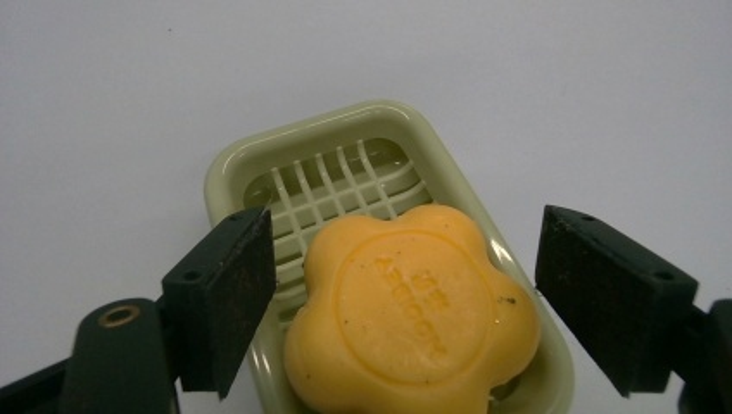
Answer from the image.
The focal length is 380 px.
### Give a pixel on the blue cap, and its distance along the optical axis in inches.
Not in frame.

### Can you see the soap dish? Reply YES or NO.
YES.

### Estimate the camera's range to point (85, 157). A rough figure will do.
7 inches.

